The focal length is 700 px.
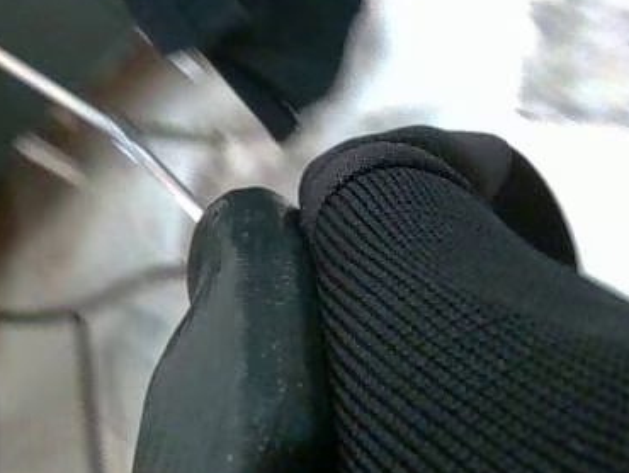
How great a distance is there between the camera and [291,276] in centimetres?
7.5

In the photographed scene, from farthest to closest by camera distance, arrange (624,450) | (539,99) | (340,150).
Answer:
(539,99) → (340,150) → (624,450)

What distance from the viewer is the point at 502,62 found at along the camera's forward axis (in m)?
1.007

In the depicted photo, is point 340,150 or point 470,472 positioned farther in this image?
point 340,150

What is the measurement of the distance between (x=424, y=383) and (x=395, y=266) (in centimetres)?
1.2

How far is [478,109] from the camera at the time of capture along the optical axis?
997 mm

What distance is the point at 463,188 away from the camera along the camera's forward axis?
0.289ft

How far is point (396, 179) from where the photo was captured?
83 mm

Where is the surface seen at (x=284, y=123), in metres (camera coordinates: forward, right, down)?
(1.003, -0.045, -0.166)

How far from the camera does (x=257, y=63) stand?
92.5 cm

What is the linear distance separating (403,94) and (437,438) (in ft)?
3.498

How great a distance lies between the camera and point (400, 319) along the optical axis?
0.066 meters

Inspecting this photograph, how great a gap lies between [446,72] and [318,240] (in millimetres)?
1039

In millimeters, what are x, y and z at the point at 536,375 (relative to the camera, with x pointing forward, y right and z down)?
(70, 21, 13)

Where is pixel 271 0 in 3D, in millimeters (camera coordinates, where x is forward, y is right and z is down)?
(916, -60, -322)

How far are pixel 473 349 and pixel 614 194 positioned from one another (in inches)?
33.07

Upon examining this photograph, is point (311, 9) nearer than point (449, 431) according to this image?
No

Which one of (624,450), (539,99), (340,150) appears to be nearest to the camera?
(624,450)

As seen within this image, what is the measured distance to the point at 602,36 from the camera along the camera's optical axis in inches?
36.49

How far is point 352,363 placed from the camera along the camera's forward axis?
0.215 feet

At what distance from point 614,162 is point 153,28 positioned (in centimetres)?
56.7

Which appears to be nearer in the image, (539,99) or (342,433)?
(342,433)
